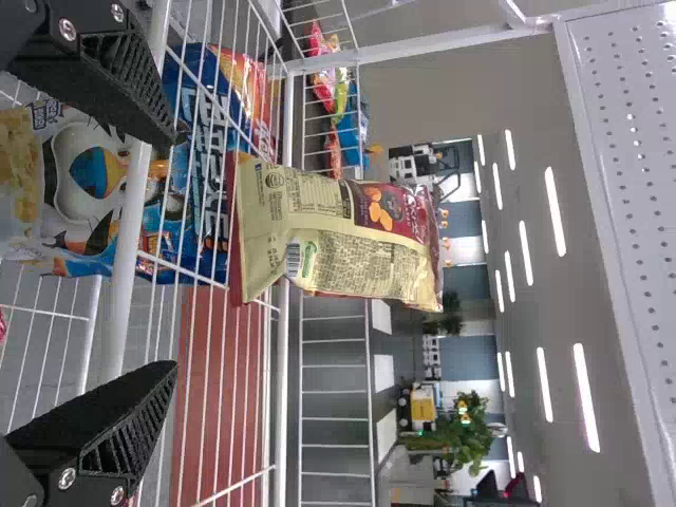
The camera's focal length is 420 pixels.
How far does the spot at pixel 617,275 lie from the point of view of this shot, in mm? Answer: Somewhere near 402 mm.
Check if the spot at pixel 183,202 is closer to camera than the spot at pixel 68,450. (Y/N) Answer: N.
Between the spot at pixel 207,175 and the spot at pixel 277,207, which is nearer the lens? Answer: Closer: the spot at pixel 277,207
